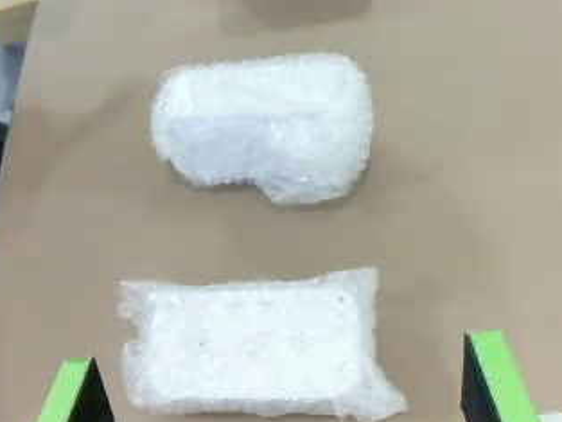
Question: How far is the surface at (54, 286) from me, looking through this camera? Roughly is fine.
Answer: Roughly 50 centimeters.

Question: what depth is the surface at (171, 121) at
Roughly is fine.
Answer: Roughly 44 centimeters.

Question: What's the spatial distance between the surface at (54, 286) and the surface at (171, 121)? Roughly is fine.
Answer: Roughly 17 centimeters.

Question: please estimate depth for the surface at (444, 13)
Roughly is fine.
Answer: Roughly 53 centimeters.

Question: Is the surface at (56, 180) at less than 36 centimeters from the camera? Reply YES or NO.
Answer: NO.

